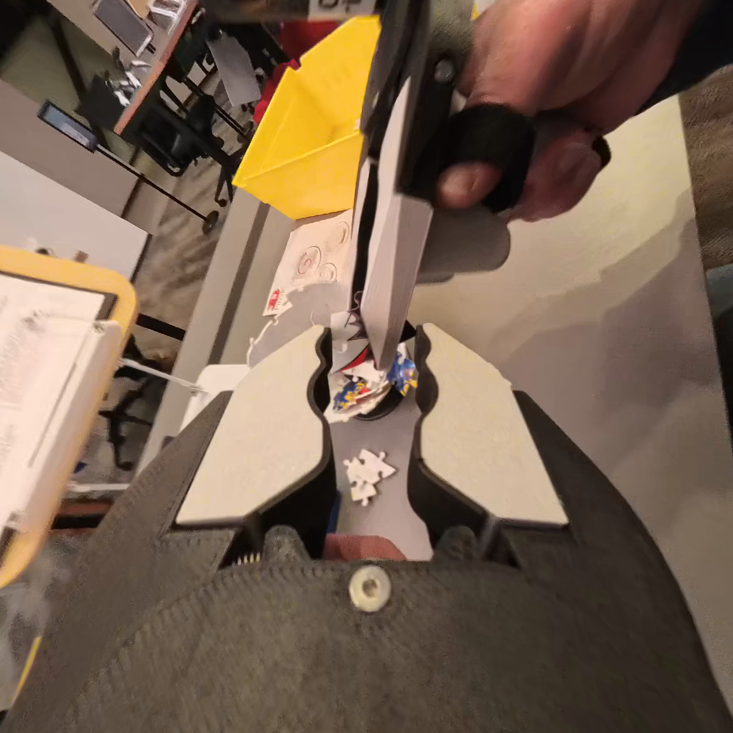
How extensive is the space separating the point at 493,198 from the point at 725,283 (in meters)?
0.240

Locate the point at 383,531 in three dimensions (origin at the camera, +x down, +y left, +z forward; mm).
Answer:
(133, -15, 278)

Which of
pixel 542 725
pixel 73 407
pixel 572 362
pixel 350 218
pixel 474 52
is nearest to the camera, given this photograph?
pixel 542 725

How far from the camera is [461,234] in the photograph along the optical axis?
0.430 ft

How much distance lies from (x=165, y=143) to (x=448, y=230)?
3145 mm

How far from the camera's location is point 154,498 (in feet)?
0.221

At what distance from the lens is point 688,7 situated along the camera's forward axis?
0.385 ft

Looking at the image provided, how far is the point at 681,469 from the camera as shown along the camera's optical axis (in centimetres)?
17.8

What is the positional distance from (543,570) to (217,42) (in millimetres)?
3969

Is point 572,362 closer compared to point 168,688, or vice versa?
point 168,688

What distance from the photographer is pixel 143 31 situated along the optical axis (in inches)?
95.54

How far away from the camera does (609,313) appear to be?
221mm

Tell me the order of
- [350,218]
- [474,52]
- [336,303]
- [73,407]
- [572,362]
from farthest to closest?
[350,218], [73,407], [336,303], [572,362], [474,52]

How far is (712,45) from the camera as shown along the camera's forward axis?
0.422 feet

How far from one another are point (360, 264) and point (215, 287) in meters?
0.598

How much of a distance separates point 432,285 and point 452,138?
0.213 m

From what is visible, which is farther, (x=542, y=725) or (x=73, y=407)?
(x=73, y=407)

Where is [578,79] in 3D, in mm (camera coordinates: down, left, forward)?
(-107, -79, 119)

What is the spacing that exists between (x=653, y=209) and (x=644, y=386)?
0.414 feet

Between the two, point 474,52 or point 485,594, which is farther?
point 474,52

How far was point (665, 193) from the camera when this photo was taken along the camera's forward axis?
0.221m

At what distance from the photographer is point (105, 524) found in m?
0.063

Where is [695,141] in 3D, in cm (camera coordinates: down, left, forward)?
(-58.8, -85.7, 83.3)
